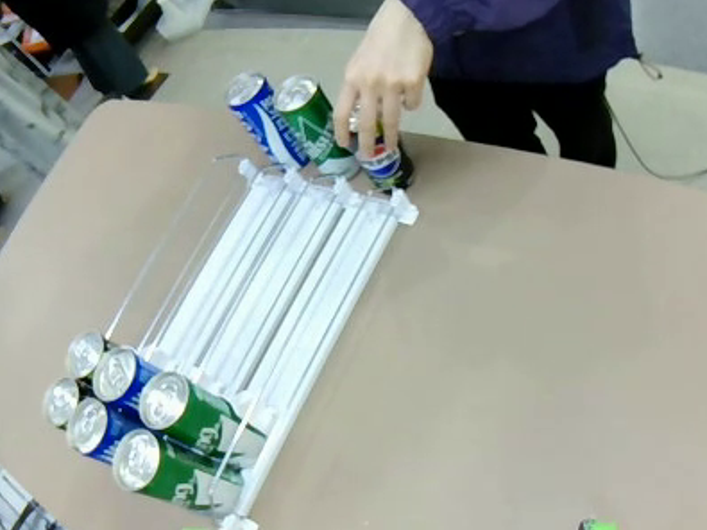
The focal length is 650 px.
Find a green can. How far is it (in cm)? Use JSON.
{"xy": [179, 409], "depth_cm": 50.5}
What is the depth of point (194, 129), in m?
0.883
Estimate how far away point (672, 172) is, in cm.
160.7
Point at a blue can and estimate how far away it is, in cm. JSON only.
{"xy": [95, 430], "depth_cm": 52.8}
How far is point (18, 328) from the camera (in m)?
0.851
